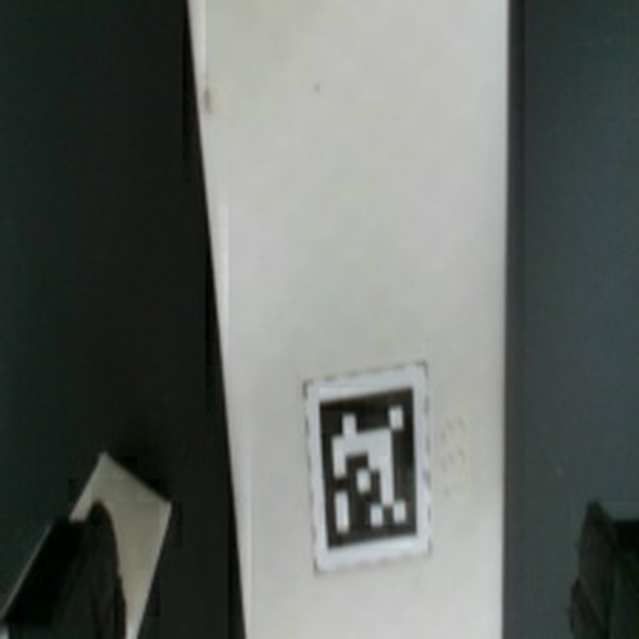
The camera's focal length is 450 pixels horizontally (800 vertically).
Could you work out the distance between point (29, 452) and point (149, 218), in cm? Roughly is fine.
5 cm
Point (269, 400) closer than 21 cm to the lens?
yes
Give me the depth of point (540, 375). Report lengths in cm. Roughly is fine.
13 cm
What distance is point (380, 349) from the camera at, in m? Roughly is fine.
0.09 m
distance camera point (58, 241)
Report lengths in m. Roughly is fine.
0.12 m
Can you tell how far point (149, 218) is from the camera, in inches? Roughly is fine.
5 in
